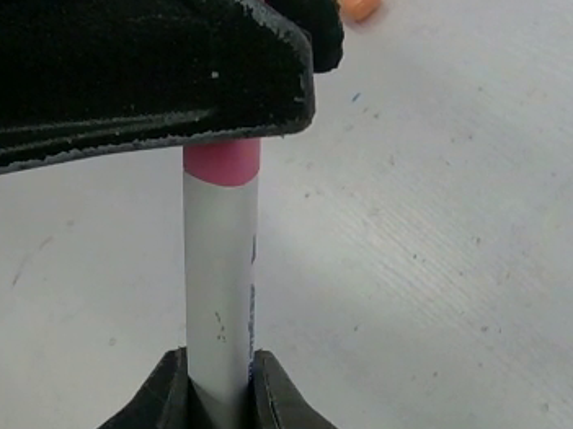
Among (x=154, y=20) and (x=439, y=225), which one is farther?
(x=439, y=225)

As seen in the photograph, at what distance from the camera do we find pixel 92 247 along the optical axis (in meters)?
0.404

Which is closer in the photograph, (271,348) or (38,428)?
(271,348)

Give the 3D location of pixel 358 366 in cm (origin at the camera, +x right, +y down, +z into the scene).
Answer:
(3.5, 7.5, 31.8)

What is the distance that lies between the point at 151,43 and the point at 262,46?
0.56 inches

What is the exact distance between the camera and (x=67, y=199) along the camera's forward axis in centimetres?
42.7

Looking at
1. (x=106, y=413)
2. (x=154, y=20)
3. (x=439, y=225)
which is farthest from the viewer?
(x=106, y=413)

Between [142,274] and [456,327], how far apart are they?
183 mm

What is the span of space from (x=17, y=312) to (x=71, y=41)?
0.368m

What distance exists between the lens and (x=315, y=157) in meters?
0.371

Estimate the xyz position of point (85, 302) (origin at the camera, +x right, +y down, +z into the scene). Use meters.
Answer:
(-0.126, 0.055, 0.390)

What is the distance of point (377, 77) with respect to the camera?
0.376 metres

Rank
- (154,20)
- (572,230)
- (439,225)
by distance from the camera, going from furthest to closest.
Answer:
(439,225) → (572,230) → (154,20)

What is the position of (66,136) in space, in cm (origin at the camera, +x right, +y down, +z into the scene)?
(-3.0, -1.1, 8.6)

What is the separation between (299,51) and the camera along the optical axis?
0.274ft

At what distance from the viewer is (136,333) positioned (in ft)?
1.210

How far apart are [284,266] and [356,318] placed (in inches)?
1.98

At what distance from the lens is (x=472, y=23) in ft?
1.207

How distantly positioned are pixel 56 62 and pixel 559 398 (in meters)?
0.268

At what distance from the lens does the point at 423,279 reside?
1.060 feet

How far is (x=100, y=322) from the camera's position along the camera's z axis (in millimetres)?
381

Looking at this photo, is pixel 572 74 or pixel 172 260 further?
pixel 172 260

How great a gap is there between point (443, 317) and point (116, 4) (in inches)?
10.34
